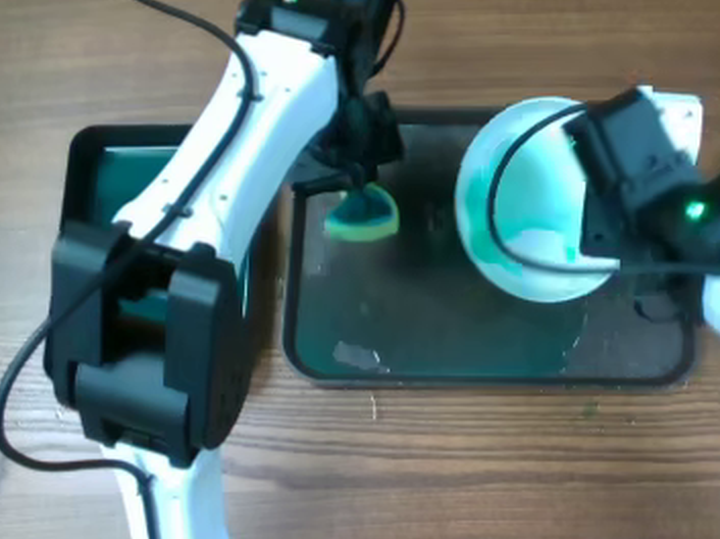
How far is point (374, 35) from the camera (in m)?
0.705
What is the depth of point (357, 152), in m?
0.760
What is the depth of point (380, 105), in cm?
79.2
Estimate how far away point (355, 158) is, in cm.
76.7
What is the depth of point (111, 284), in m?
0.526
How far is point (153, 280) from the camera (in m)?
0.515
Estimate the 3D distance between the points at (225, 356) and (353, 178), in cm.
31.8
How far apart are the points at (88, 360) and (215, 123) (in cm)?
15.1
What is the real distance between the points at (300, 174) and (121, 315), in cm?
27.1
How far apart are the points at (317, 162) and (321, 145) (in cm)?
4.3
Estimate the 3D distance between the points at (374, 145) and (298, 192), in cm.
7.5
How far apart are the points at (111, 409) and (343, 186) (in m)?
0.334
